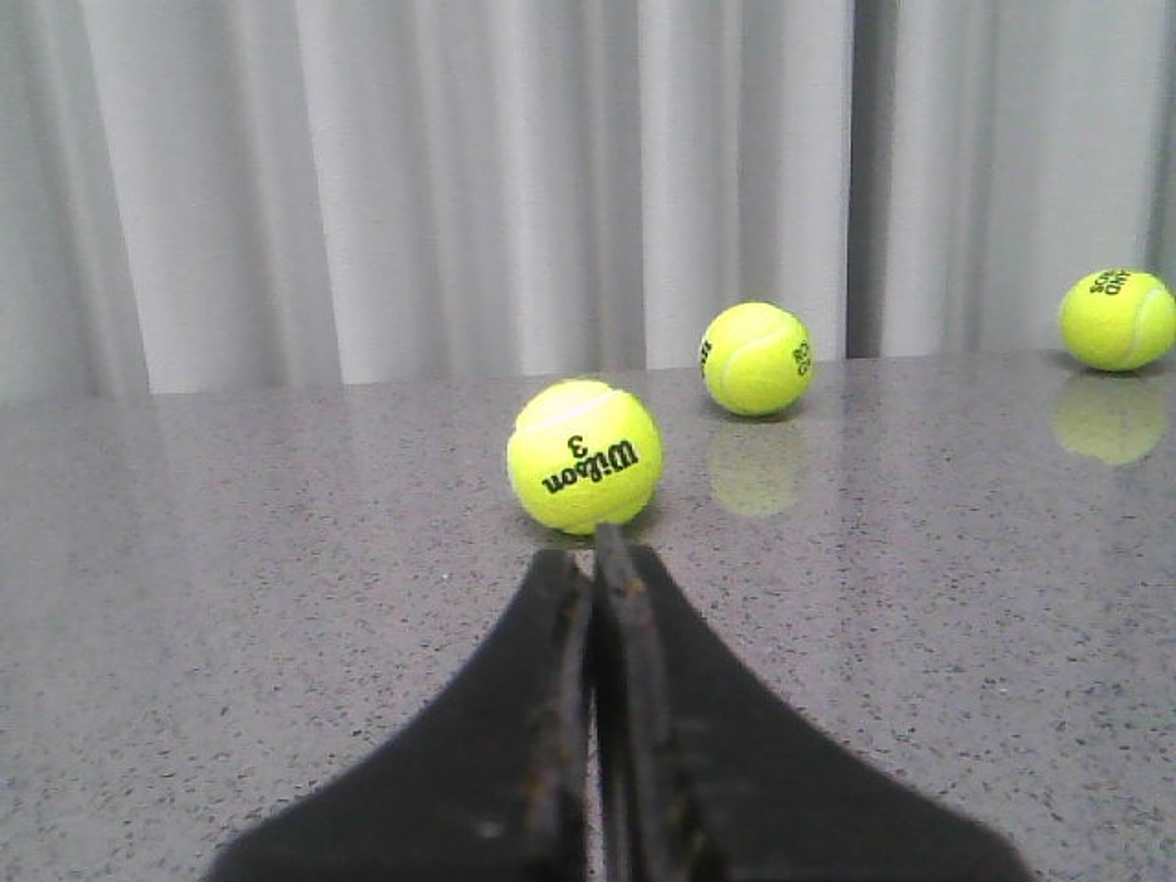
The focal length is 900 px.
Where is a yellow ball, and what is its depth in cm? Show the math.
Location: (585, 441)
Endpoints: (513, 433), (656, 481)
Size in the image = sqrt((656 - 513)**2 + (481 - 433)**2) = 151 px
Physical size ~ 6.5 cm
Depth = focal length * physical size / size in the image = 900 * 6.5 / 151 = 38.7 cm
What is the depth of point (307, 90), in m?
0.619
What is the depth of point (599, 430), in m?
0.375
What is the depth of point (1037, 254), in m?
0.669
